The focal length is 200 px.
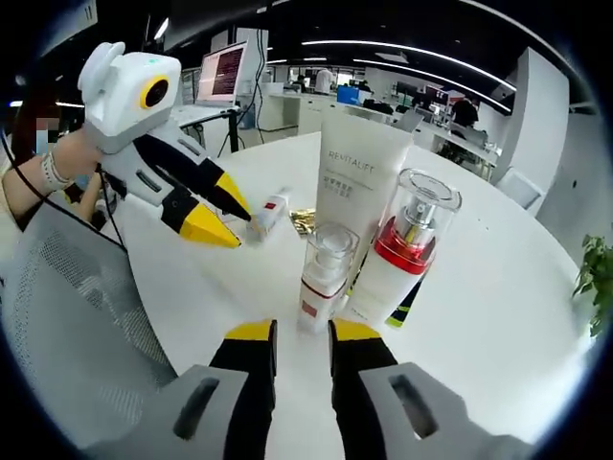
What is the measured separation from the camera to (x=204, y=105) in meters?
0.61

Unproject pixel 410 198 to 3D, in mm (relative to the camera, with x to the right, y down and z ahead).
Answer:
(58, -17, 99)

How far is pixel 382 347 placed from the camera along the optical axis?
0.244 ft

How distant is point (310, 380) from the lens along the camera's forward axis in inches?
5.92

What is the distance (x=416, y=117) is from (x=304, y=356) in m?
2.17

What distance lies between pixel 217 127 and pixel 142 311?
6.786 ft

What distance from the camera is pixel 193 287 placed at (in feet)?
0.71

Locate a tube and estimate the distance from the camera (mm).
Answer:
[356,196], 122 mm

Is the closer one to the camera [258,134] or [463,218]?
[463,218]

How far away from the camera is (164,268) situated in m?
0.23

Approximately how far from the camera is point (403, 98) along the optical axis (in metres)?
3.84

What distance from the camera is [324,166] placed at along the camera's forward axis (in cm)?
13.0

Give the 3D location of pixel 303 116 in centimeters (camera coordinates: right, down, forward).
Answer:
(-0.5, -169.4, 267.3)

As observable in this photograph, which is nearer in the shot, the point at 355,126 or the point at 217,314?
the point at 355,126

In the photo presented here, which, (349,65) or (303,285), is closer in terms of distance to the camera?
(303,285)

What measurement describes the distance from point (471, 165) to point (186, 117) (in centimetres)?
353.3

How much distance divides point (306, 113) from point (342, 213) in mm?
2993

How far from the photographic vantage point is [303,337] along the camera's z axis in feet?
0.61
